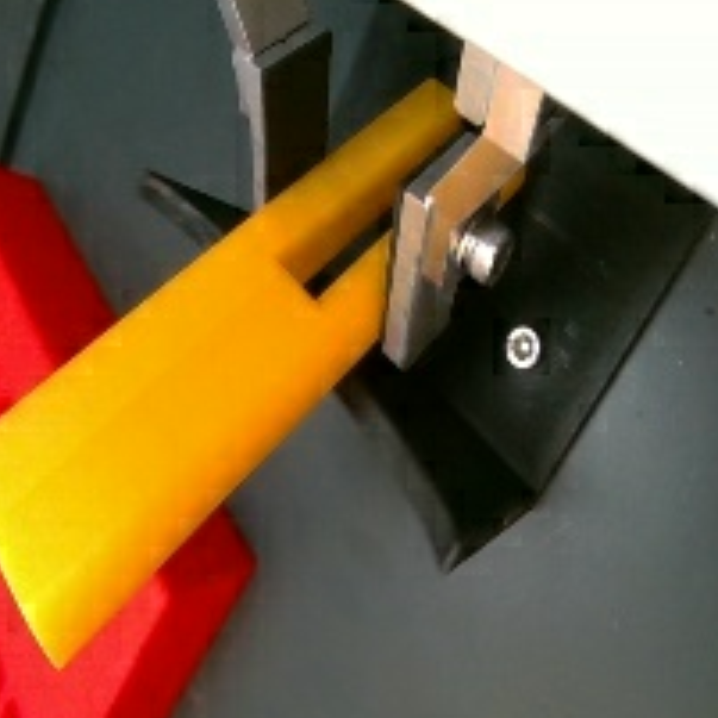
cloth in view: no
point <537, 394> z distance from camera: 0.172 meters
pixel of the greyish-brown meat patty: no greyish-brown meat patty in this image
